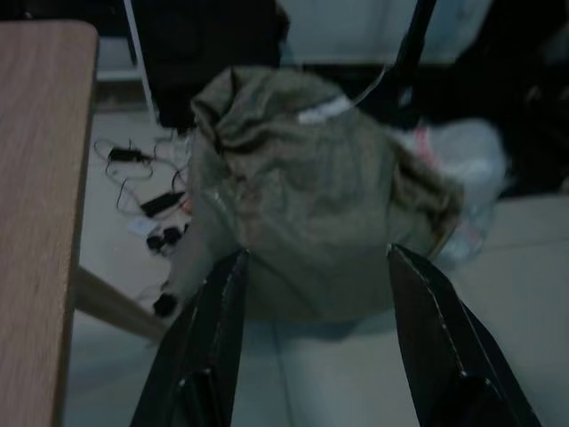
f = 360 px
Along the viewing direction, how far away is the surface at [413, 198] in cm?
The camera's distance to the surface at [413, 198] comes out to 73.9 centimeters.
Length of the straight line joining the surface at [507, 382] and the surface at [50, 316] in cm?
The surface at [50, 316] lies at a distance from the surface at [507, 382] of about 21.3 centimeters.
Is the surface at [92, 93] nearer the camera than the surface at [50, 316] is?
No
